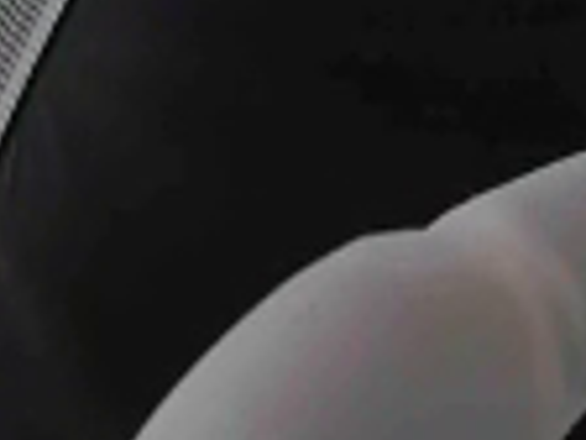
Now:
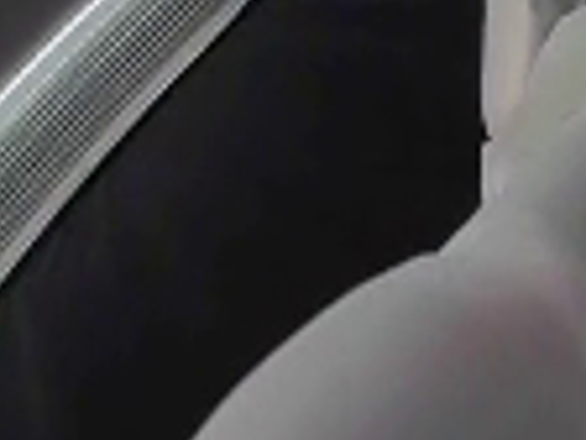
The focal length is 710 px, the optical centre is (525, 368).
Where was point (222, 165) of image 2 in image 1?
[157, 19]
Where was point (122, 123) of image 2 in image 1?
[49, 15]
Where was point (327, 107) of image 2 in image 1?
out of view
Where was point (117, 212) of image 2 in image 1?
[63, 103]
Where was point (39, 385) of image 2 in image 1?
[23, 301]
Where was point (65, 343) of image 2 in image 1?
[39, 250]
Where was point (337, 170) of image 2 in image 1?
out of view
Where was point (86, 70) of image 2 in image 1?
out of view
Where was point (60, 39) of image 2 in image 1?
out of view
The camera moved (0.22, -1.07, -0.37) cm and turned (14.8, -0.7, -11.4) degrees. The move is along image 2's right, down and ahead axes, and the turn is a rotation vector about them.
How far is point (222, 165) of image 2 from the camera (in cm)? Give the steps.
Match in image 1: (157, 19)
Lens distortion: too large to triangulate
Estimated depth ≈ 103.7 cm
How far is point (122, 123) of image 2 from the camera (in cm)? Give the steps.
Match in image 1: (49, 15)
Lens distortion: too large to triangulate
Estimated depth ≈ 117.5 cm
